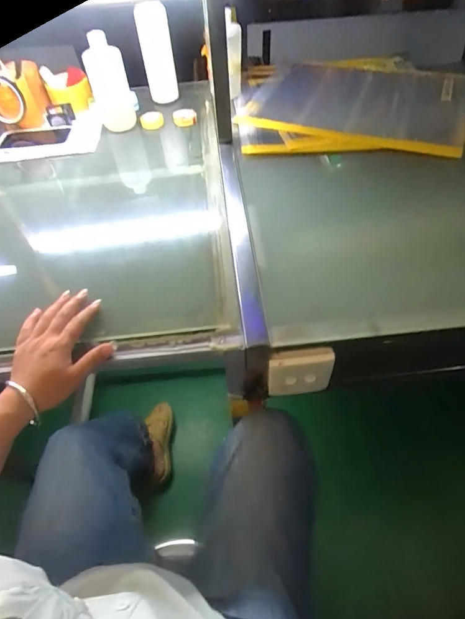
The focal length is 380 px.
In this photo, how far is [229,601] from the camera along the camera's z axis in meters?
0.432

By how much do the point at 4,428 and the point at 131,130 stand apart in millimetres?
669

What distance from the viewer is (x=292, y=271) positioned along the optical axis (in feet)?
1.906

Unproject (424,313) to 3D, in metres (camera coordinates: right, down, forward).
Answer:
(0.256, 0.006, 0.505)

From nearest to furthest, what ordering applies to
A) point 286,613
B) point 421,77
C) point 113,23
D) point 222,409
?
point 286,613, point 113,23, point 421,77, point 222,409

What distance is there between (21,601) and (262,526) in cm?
32.7

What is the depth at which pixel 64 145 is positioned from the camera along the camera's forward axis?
756mm

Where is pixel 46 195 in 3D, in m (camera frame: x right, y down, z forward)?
(-0.384, -0.235, 0.787)

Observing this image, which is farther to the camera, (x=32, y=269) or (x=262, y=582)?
(x=32, y=269)

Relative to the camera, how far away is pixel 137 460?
89.6 centimetres

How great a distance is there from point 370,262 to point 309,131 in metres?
0.314

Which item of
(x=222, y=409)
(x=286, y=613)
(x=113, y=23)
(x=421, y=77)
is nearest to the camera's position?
(x=286, y=613)

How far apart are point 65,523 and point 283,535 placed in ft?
1.009

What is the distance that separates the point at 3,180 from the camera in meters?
0.757

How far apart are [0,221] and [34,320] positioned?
1.066 ft

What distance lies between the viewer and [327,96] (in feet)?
2.954

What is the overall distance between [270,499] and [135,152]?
729 millimetres

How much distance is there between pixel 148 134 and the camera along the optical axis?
2.768 ft

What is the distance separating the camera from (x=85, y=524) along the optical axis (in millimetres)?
550

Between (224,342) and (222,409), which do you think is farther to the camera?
(222,409)

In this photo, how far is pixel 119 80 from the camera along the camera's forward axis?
2.530 feet

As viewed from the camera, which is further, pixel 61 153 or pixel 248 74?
pixel 248 74

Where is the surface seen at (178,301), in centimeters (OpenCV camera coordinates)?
(-13.9, -2.0, 98.0)
